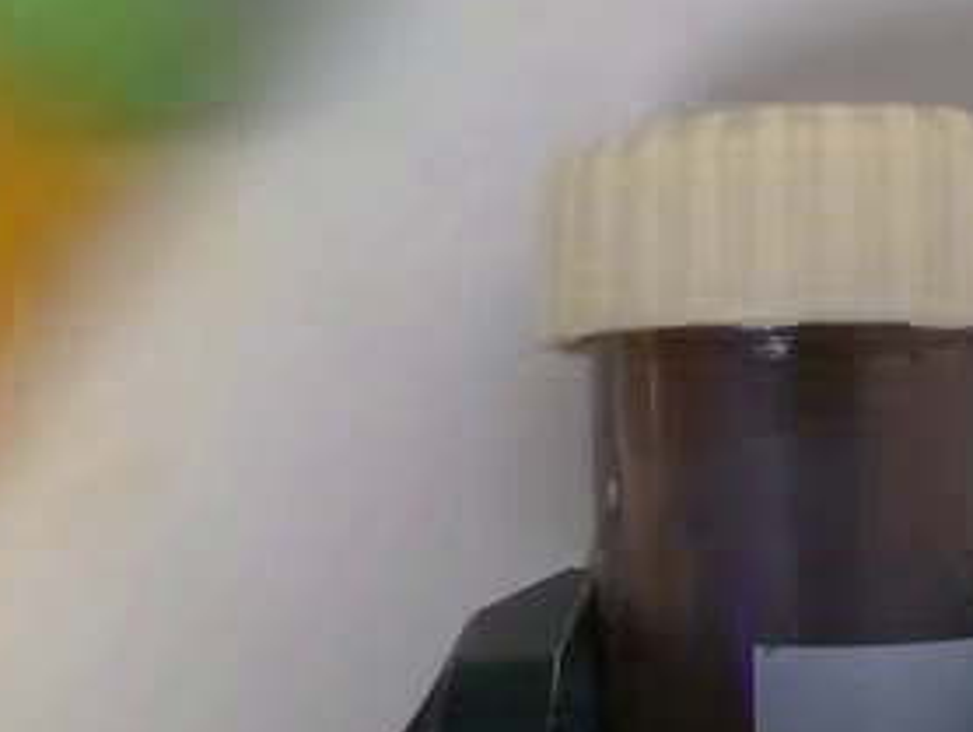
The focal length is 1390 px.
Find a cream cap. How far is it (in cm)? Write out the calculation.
Position in the image: (729, 215)
Opposite edges: (815, 106), (817, 320)
Apparent span = √((817 − 815)² + (320 − 106)²) = 214 px
True span ≈ 1.1 cm
Distance from the camera = focal length × true span ÷ apparent span = 1390 × 1.1 ÷ 214 = 7.1 cm
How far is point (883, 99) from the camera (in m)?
0.106
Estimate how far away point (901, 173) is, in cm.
7.5
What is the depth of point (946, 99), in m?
0.105
